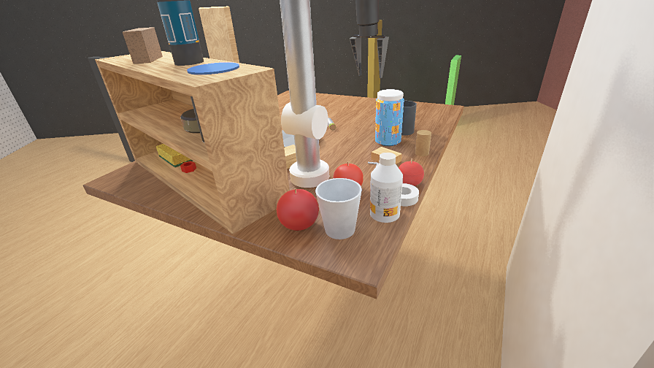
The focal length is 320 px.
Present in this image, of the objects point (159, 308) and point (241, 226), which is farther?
point (159, 308)

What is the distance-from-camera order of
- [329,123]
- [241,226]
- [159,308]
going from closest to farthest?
[241,226], [329,123], [159,308]

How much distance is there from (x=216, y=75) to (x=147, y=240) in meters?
1.566

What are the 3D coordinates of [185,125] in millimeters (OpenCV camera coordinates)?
(-308, -127, 695)

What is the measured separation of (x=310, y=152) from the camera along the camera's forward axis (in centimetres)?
74.1

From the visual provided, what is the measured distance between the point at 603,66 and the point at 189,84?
0.851 meters

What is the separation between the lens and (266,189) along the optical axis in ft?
2.171

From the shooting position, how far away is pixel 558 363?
578 millimetres

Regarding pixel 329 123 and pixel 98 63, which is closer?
pixel 98 63

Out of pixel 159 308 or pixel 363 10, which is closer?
pixel 363 10

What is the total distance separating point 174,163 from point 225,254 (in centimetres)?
91.9

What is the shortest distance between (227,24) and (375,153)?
135.3 cm

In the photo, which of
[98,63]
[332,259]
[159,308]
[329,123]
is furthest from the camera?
[159,308]

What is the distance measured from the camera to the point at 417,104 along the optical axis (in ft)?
4.192

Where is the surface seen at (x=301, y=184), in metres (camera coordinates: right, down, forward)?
(-0.062, 0.001, 0.763)

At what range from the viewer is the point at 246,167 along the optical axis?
1.988 feet

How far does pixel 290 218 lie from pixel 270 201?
107 mm

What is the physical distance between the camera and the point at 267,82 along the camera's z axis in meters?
0.580

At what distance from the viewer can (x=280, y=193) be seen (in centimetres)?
69.5

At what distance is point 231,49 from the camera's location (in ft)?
5.911

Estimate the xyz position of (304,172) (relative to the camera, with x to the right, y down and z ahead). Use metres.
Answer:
(-0.053, -0.027, 0.764)

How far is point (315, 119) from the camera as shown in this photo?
69.2 centimetres

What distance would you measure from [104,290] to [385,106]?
152.2 cm
